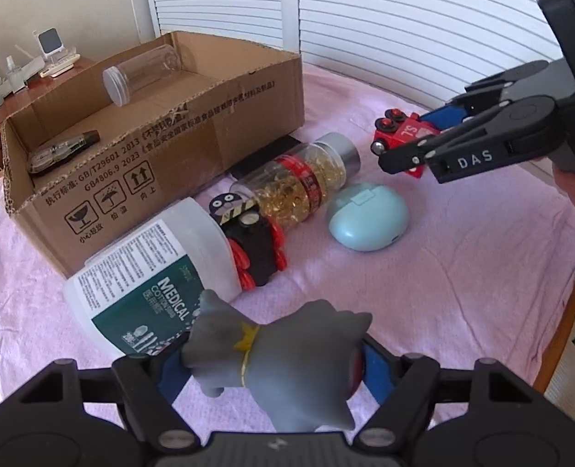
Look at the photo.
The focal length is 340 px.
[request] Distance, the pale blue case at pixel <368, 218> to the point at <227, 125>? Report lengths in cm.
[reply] 12.5
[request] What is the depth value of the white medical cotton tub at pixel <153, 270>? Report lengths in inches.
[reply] 5.7
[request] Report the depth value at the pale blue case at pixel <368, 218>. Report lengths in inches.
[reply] 8.5
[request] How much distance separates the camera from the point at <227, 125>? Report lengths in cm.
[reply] 24.8
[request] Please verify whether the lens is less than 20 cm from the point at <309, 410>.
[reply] Yes
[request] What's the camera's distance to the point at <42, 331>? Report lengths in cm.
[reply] 18.7
